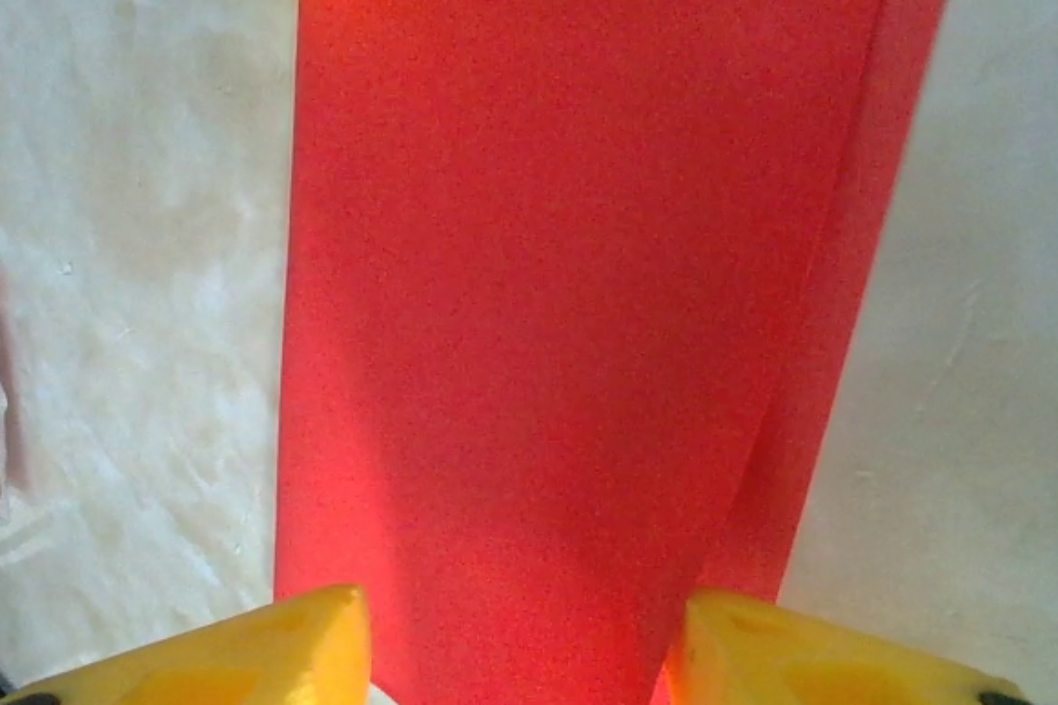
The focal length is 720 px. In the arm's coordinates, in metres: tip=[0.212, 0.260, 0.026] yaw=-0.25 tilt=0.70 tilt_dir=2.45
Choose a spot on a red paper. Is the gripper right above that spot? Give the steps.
Red paper: pixel (581, 119)
Going straight down, the gripper lands at: (587, 572)
Gap right in the image: about -0.002 m
Gap up in the image: about 0.065 m
Image right, in the arm's axes = (cos(yaw), sin(yaw)) = (cos(-0.25), sin(-0.25)) = (0.969, -0.247)
Image up, in the arm's axes = (-sin(yaw), cos(yaw)) = (0.247, 0.969)
Move = gap right * image right + gap up * image up = -0.002 * (0.969, -0.247) + 0.065 * (0.247, 0.969) = (0.014, 0.063) m
Goal = tip + move = (0.212, 0.260) + (0.014, 0.063) = (0.226, 0.323) m
Length of the move = sqrt(0.014^2 + 0.063^2) = 0.065 m
Lined up (within 0.02 m)? 0.065 >= 0.02, so no
